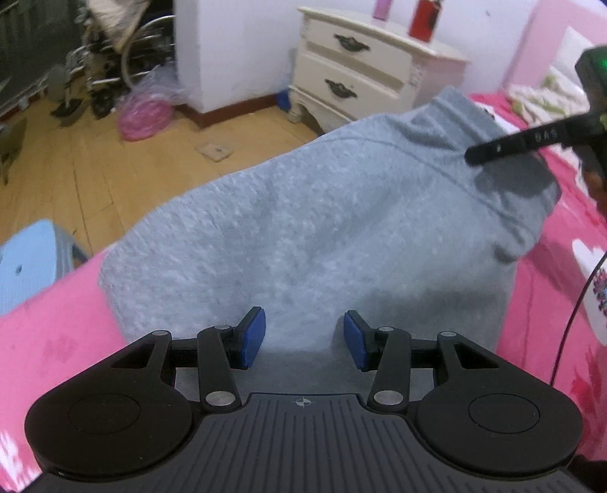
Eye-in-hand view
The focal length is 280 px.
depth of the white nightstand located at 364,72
About 823 millimetres.
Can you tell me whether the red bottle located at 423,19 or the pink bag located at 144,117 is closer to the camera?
The nearer one is the red bottle.
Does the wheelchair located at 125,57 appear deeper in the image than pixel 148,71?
No.
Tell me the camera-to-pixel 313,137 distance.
1176 millimetres from the camera.
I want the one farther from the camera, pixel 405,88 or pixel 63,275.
Pixel 405,88.
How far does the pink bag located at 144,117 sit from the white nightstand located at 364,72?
About 893 millimetres apart.
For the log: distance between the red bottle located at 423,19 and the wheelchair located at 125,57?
Somewhere around 1228 millimetres.
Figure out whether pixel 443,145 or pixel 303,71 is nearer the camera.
That would be pixel 443,145.
